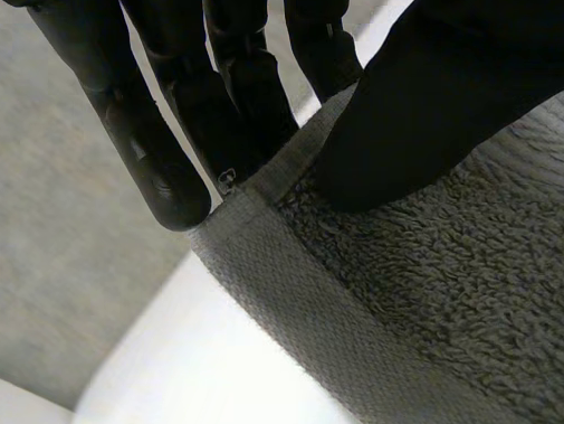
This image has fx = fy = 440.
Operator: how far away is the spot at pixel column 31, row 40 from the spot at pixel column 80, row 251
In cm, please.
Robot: Roughly 25.0 centimetres.
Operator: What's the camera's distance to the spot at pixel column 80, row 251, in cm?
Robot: It's 55.9 centimetres away.
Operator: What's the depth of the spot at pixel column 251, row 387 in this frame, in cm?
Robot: It's roughly 26.8 centimetres from the lens.
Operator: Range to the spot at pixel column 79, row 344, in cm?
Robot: It's roughly 57.4 centimetres from the lens.
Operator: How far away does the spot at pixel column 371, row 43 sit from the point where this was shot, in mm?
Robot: I'd say 561 millimetres.
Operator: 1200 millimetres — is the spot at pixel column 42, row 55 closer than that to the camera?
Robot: yes
